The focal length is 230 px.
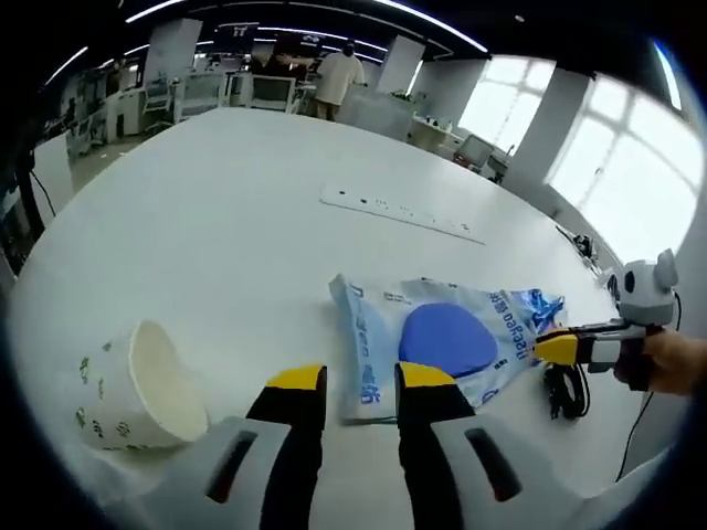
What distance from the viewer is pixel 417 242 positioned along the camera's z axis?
0.981 ft

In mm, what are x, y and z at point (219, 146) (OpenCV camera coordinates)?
(-273, -223, 347)

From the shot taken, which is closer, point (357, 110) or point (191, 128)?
point (191, 128)

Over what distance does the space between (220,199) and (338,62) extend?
2424mm

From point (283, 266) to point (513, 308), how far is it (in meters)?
0.253

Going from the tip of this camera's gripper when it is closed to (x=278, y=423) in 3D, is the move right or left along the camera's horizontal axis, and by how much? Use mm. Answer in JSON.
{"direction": "left", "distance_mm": 25}

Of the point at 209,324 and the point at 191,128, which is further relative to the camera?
the point at 191,128

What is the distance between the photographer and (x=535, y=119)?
191.3 cm

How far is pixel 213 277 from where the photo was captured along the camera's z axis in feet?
0.547

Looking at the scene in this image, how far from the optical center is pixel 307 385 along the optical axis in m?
0.086

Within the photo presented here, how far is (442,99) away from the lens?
13.344 feet

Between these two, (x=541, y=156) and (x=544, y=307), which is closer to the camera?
(x=544, y=307)

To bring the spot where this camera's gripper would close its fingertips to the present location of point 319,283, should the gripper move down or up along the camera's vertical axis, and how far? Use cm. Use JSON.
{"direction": "up", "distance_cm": 3.2}

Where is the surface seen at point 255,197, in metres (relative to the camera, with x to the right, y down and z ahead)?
(-0.132, -0.082, 0.263)

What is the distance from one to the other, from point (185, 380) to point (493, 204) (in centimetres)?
75.6

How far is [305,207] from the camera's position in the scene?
0.278m

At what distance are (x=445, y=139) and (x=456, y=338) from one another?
128.01 inches

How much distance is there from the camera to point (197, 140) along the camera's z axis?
345 millimetres

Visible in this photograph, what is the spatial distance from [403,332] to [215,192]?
26.9cm

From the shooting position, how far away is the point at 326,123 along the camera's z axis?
68.3 centimetres

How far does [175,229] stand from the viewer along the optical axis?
0.184 metres

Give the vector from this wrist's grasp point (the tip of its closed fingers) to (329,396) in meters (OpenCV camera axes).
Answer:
(-0.018, 0.037, 0.010)

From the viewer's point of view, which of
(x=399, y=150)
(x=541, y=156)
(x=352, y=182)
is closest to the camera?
(x=352, y=182)

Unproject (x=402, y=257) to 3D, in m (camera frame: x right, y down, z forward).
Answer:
(0.047, -0.005, 0.264)

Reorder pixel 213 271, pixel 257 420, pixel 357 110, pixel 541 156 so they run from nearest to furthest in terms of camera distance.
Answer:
1. pixel 257 420
2. pixel 213 271
3. pixel 357 110
4. pixel 541 156

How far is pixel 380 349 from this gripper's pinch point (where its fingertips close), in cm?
4.1

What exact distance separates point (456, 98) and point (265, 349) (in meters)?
5.255
